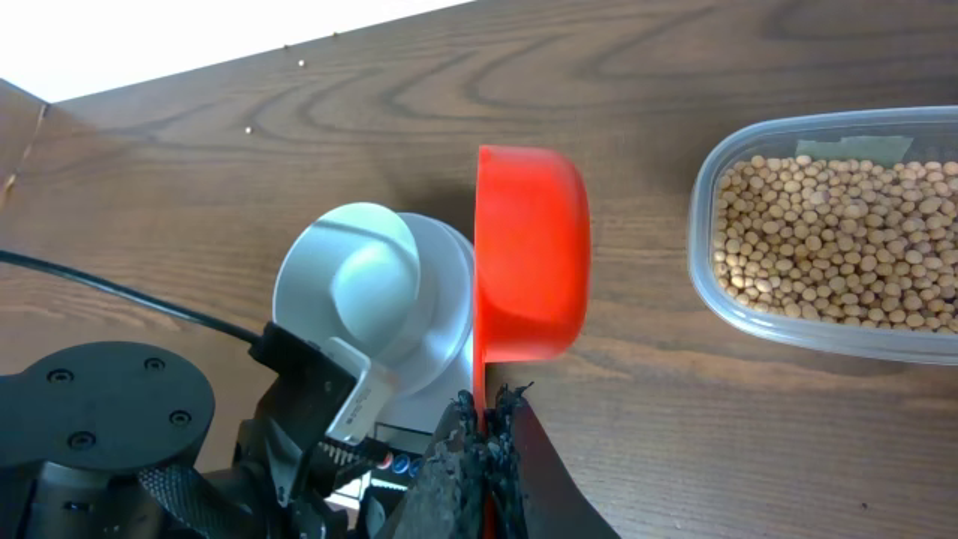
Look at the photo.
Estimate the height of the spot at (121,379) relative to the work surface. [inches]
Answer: 8.9 in
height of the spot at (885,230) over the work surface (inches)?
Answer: 2.0 in
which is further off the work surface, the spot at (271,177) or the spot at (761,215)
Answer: the spot at (761,215)
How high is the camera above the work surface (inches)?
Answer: 13.2 in
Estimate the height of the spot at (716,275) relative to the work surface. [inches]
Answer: 2.6 in
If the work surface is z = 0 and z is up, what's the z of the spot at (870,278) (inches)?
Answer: 2.2 in
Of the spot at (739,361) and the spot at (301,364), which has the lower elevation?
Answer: the spot at (739,361)
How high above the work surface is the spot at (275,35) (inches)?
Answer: 0.7 in
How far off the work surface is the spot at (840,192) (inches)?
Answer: 2.1 in
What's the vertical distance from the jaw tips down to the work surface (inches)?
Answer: 9.5 in
